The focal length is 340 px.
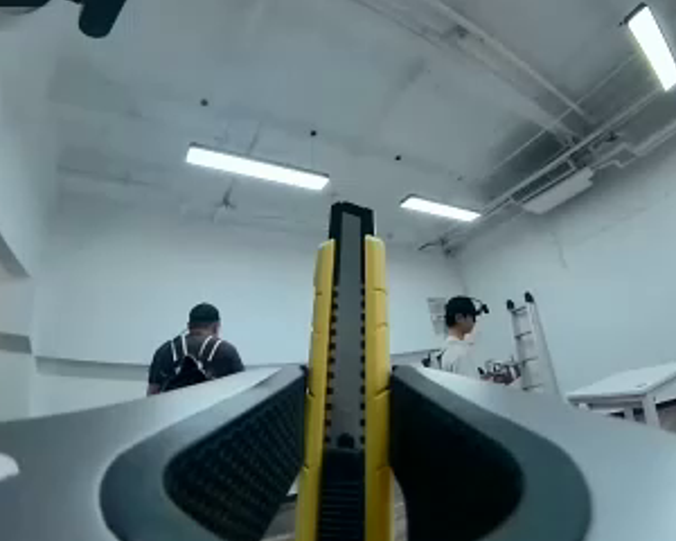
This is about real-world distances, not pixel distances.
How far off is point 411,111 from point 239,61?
1.527m

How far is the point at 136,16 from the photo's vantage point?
63.58 inches

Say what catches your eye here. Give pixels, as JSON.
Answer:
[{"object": "knife", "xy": [343, 449]}]

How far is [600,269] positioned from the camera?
10.484ft

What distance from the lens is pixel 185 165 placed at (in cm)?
287.6

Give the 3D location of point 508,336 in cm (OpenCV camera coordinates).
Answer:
(218.3, 92.2, 418.4)

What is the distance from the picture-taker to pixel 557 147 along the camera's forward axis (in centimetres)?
340.5

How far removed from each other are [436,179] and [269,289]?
2.203 meters

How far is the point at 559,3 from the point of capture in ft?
5.937

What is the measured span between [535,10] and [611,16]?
83.6 cm

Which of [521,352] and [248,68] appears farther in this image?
[521,352]

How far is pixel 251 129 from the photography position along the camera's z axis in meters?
2.675

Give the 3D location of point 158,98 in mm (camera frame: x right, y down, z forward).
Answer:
(-1400, -1267, 2226)

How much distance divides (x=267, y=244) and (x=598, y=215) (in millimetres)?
3720

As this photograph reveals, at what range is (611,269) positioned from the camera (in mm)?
3085

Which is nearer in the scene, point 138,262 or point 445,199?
point 138,262

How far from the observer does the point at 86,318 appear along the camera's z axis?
2.649m

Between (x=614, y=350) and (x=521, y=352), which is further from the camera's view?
(x=521, y=352)
